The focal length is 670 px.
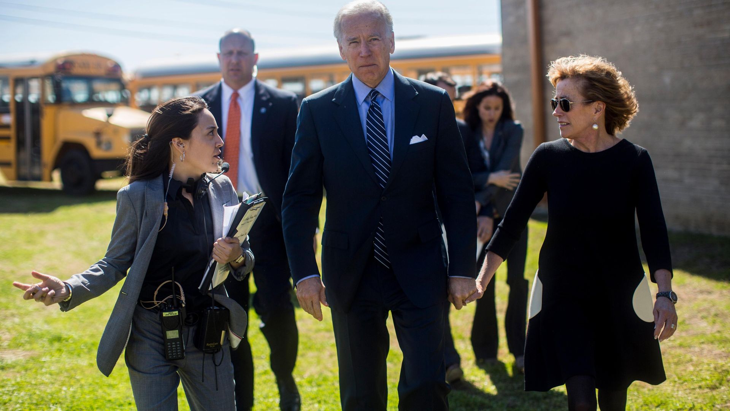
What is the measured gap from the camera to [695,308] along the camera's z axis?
6609mm

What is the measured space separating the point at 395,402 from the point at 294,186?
2153mm

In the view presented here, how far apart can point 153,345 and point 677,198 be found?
887 centimetres

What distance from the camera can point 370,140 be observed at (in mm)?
3102

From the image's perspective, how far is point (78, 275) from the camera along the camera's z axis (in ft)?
9.39

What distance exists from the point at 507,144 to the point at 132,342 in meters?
3.43

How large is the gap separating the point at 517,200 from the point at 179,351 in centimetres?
177

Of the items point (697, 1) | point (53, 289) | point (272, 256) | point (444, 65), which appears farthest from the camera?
point (444, 65)

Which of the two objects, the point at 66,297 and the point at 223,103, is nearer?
the point at 66,297

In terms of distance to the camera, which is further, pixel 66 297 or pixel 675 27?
pixel 675 27

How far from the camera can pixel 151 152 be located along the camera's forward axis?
316cm

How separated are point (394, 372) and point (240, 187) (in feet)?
6.44

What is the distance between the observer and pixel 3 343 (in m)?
6.18

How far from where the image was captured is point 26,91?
1684 centimetres

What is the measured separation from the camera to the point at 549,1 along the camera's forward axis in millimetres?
11867

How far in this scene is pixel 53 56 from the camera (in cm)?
1697

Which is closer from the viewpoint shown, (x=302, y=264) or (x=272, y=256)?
(x=302, y=264)

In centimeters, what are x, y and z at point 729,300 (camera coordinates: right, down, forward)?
(367, 95, 675)

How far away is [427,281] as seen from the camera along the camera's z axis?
119 inches

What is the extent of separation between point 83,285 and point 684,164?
9.05 meters

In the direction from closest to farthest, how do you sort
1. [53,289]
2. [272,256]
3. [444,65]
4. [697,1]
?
[53,289]
[272,256]
[697,1]
[444,65]

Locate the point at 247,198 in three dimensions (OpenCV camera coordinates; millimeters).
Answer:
(-540, -32, 3092)

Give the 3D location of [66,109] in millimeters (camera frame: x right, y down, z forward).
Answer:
(-7406, -2371, 16656)
